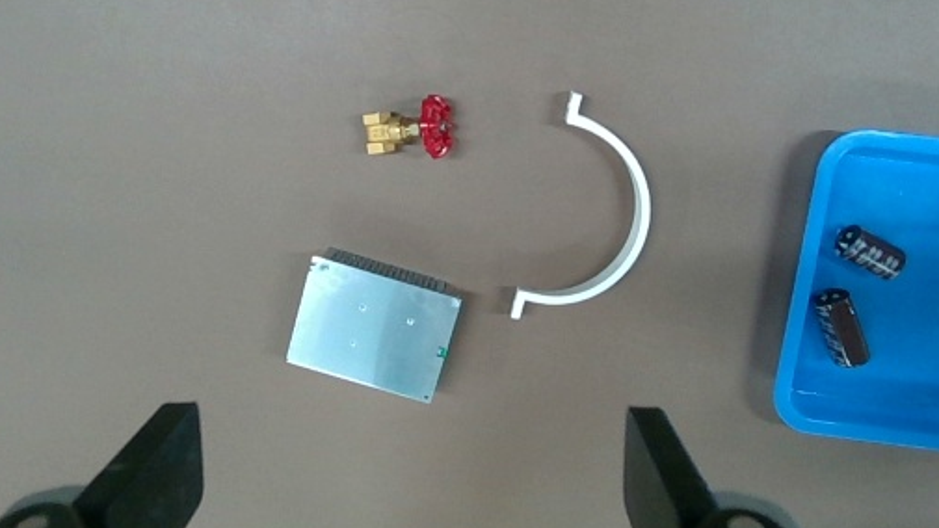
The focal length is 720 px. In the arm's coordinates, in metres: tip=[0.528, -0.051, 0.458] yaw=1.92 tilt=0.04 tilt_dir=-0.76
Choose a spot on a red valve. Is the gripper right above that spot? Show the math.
Red valve: pixel (437, 123)
Where the gripper would land: (467, 187)
Gap right in the image ≈ -0.022 m
Gap up in the image ≈ 0.058 m
Image right, in the arm's axes = (cos(yaw), sin(yaw)) = (cos(1.92), sin(1.92)) = (-0.342, 0.940)
Image up, in the arm's axes = (-sin(yaw), cos(yaw)) = (-0.940, -0.342)
Move = gap right × image right + gap up × image up = -0.022 × (-0.342, 0.940) + 0.058 × (-0.940, -0.342) = (-0.047, -0.041) m
New position = tip + move = (0.528, -0.051) + (-0.047, -0.041) = (0.481, -0.092) m
Length of the move = √((-0.047)² + (-0.041)²) = 0.062 m
Lined up (within 0.02 m)? 0.062 ≥ 0.02, so no
